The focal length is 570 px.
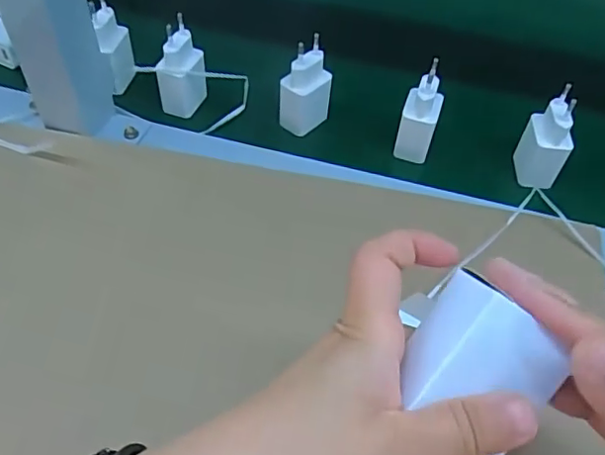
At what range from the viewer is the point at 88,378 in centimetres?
38.5

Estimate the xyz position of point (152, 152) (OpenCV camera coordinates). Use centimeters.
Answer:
(-11.6, -5.8, 43.9)

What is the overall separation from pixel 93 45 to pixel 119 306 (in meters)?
0.190

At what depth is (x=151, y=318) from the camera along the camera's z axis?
42.6 cm

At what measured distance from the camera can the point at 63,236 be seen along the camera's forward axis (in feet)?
1.272

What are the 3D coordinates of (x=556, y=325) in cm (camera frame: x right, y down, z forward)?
(8.3, 3.2, 18.7)

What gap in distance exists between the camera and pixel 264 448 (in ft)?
0.580

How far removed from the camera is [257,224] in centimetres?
48.7

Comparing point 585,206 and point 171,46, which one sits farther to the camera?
point 585,206

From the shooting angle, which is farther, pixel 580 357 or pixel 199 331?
pixel 199 331

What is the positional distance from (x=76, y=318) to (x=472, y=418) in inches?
11.28

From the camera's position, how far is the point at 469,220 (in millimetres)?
500

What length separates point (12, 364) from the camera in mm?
348

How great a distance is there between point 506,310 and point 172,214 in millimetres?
311

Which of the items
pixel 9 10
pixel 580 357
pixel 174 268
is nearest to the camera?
pixel 580 357

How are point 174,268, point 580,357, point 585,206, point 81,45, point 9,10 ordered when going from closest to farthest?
point 580,357 → point 9,10 → point 81,45 → point 174,268 → point 585,206

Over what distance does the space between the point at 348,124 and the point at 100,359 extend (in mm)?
392

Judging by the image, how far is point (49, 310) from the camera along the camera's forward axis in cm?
36.7

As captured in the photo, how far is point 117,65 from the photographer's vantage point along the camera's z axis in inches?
19.35

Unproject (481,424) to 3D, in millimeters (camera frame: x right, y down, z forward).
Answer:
(58, 64, 183)

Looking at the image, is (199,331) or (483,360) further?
(199,331)

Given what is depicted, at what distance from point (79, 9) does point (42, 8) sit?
39mm
